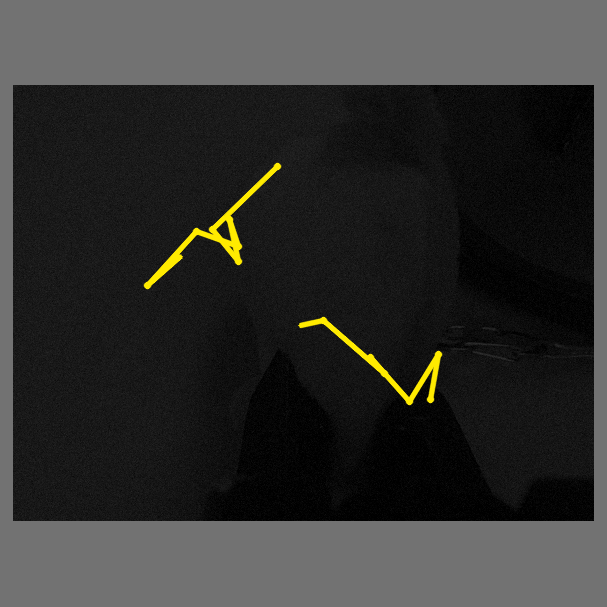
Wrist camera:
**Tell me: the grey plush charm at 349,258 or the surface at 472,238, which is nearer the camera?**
the grey plush charm at 349,258

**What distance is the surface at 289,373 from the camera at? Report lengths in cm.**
around 6.7 cm

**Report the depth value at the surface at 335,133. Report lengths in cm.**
around 7.2 cm

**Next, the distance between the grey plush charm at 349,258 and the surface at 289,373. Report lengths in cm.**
around 2.4 cm

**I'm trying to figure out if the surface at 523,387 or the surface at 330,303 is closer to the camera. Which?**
the surface at 330,303

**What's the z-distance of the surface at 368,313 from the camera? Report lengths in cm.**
around 6.0 cm

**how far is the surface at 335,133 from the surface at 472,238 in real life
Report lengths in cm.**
around 7.7 cm

